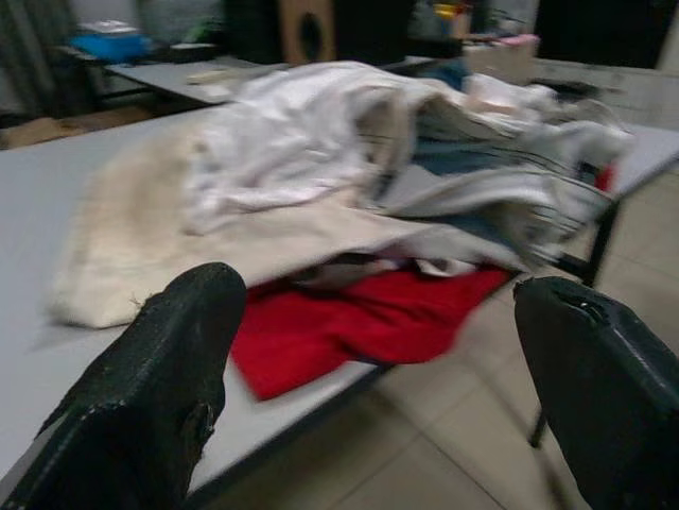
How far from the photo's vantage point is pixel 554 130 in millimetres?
410

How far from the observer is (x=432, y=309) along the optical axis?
0.272 m

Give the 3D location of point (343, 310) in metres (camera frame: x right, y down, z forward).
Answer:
(0.000, 0.037, 0.284)

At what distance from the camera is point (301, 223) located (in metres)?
0.323

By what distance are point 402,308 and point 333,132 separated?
0.564 feet

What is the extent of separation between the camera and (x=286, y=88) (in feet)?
1.349

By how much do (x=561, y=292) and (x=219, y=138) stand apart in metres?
0.364

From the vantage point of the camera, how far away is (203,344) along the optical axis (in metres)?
0.076

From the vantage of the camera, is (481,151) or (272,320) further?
(481,151)

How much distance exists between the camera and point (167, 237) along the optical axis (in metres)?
0.374

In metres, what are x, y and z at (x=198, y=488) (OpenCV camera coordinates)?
(-0.068, 0.111, 0.204)

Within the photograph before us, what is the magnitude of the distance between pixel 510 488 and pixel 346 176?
0.835m

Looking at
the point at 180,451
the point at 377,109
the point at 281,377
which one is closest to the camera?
the point at 180,451

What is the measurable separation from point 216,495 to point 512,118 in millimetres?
360

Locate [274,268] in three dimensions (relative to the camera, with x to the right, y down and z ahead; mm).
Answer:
(-47, 10, 298)

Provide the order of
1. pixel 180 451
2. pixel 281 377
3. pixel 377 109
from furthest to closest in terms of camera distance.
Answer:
1. pixel 377 109
2. pixel 281 377
3. pixel 180 451

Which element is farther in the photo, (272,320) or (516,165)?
(516,165)

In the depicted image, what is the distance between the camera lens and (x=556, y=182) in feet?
1.002

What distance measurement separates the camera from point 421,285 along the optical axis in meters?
0.294

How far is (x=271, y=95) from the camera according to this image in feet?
1.341

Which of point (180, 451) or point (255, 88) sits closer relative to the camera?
point (180, 451)

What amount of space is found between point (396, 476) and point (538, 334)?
3.088 ft

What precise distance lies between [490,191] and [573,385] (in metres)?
0.232
